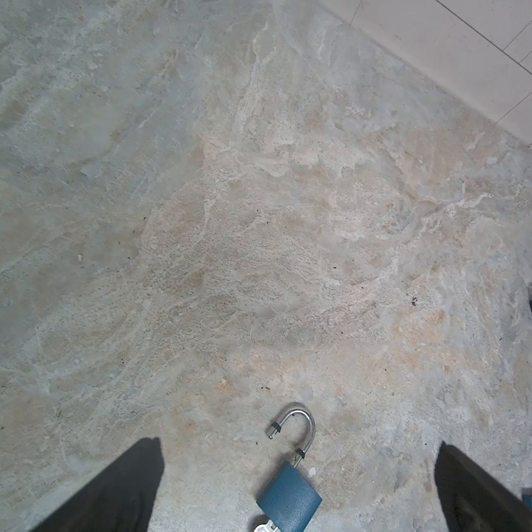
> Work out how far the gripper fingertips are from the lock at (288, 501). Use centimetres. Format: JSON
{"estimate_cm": 19.5}
